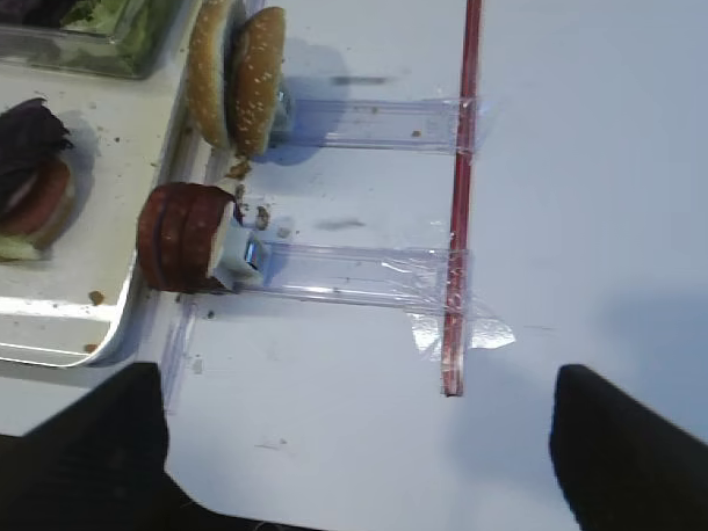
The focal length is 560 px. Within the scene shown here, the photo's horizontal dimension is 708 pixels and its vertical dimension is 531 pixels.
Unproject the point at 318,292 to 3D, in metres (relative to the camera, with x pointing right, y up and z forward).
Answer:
(-0.022, -0.017, 0.347)

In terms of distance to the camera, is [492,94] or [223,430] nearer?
[223,430]

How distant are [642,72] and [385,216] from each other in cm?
19.1

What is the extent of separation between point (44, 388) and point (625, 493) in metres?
0.349

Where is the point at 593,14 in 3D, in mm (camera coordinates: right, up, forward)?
(164, 172, 385)

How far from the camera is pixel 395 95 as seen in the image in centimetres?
38.6

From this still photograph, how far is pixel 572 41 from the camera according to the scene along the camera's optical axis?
380 mm

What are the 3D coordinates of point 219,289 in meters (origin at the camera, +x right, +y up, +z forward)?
(-0.080, -0.014, 0.338)

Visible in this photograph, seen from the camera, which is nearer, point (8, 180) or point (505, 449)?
point (505, 449)

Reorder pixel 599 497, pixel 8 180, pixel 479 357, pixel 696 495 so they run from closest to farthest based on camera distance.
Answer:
pixel 696 495
pixel 599 497
pixel 479 357
pixel 8 180

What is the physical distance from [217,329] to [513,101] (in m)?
0.240

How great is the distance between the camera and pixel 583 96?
14.35 inches

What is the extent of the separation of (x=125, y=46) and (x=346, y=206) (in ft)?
0.632

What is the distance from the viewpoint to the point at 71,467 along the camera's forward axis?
8.6 cm

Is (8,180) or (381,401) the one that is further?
(8,180)

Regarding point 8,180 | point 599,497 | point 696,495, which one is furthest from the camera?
point 8,180

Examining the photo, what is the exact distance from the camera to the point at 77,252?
1.239 ft

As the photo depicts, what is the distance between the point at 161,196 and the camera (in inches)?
12.33

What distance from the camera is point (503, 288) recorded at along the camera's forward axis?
0.330m

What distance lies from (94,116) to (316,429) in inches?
10.91

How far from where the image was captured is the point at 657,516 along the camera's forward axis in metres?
0.082

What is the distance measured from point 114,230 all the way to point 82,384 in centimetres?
10.0

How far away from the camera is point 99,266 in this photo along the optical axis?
14.65 inches
